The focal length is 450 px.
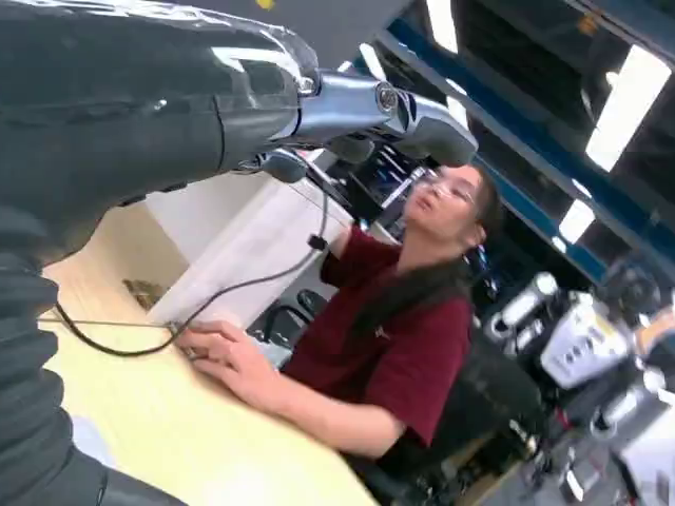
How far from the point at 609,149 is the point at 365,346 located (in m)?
2.687

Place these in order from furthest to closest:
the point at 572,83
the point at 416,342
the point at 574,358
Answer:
the point at 572,83
the point at 574,358
the point at 416,342

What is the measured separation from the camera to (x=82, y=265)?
1.813 feet

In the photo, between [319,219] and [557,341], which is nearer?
[319,219]

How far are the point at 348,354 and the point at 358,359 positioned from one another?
0.023 meters

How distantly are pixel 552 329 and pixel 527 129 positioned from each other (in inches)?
89.30

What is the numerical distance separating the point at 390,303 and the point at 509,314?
1256 mm

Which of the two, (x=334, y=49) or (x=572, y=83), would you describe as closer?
(x=334, y=49)

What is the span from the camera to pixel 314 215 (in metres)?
0.605

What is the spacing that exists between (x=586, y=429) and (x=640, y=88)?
1.753 metres

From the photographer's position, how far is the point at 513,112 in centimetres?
365.8

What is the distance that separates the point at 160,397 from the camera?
468 mm

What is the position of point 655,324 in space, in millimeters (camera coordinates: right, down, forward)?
(1308, 293, 1767)

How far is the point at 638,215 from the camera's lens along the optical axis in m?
3.283

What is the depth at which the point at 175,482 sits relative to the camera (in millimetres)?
394

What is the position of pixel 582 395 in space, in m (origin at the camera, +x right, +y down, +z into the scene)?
(1.041, 0.607, 1.844)

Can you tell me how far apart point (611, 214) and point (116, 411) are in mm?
3750

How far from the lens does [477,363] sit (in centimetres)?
103.2

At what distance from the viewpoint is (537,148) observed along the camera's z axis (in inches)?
139.37

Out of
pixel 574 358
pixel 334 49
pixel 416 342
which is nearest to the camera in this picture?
pixel 334 49

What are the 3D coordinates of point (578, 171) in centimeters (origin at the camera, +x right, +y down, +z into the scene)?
(189.6, -64.4, 343.5)

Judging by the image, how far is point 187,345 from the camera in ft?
1.855

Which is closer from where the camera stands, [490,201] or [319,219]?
[319,219]
